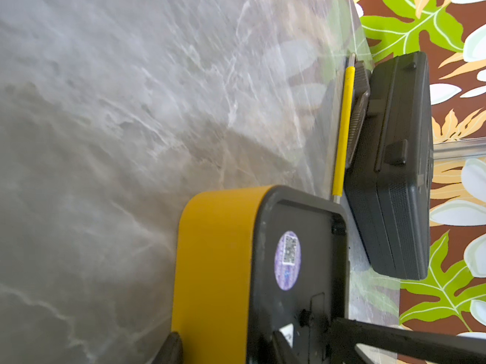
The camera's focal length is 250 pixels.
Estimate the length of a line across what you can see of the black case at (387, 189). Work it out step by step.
Physical size ≈ 27.8 cm
Edges: (385, 274), (391, 59)
Apparent size = √((391 - 385)² + (274 - 59)²) = 215 px
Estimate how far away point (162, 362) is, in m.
0.078
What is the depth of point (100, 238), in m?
0.084
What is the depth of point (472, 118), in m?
0.522
